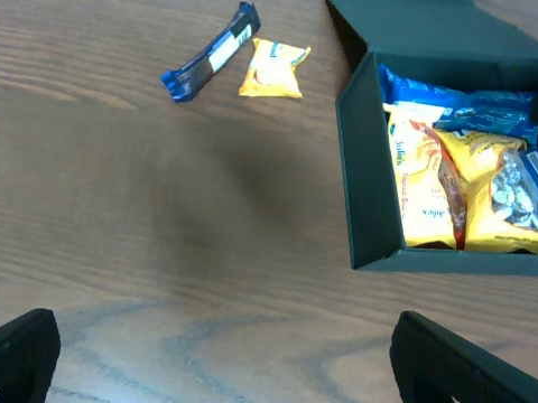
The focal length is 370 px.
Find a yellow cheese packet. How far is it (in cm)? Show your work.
Location: (270, 80)
Endpoints: (270, 96), (279, 44)
Size in pixels = √((279 - 270)² + (96 - 44)²) = 53 px
True size ≈ 5.4 cm
Depth = focal length · true size / size in pixels = 370 · 5.4 / 53 = 37.7 cm
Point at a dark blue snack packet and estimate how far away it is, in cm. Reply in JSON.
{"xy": [183, 80], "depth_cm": 35.4}
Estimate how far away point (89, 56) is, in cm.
38.4
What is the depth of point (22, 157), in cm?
33.9
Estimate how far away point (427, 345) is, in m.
0.079
